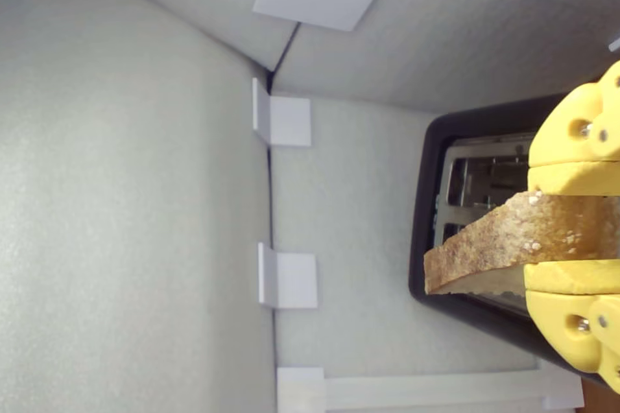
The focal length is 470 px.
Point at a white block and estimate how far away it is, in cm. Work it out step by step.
Pixel: (335, 16)
Edge pixels: (253, 10), (366, 10)
Span in pixels = 366 - 253 = 113 px
Real span ~ 12.8 cm
Depth = focal length * real span / span in pixels = 470 * 12.8 / 113 = 53.2 cm
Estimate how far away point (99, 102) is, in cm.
42.4
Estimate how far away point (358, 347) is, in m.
0.622
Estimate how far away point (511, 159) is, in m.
0.492
